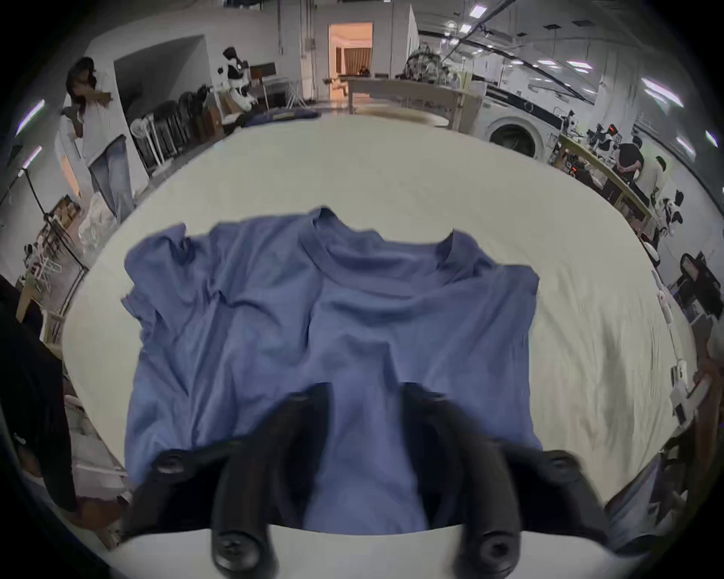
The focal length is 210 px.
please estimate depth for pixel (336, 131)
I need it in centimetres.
50.1
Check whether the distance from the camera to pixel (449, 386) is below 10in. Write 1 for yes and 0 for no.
1
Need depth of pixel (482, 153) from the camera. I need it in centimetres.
51.3
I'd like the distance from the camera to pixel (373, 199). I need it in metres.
0.296
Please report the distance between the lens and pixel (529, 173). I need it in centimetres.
48.5
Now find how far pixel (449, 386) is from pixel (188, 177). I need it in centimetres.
64.1
